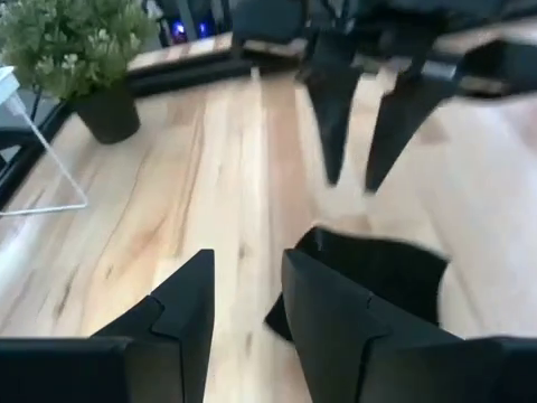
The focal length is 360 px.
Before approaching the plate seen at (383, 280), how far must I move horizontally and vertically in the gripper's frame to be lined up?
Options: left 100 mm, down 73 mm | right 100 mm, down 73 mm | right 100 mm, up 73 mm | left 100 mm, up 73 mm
right 100 mm, down 73 mm
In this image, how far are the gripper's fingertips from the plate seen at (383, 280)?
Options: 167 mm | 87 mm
167 mm
